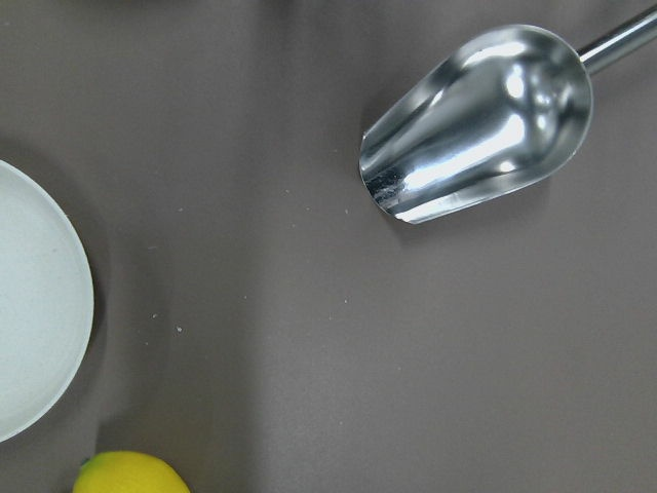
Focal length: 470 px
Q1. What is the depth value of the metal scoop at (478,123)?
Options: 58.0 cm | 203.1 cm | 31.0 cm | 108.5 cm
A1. 31.0 cm

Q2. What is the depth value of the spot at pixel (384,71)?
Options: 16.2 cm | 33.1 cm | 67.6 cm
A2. 33.1 cm

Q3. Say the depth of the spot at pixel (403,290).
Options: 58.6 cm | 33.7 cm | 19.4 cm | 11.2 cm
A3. 33.7 cm

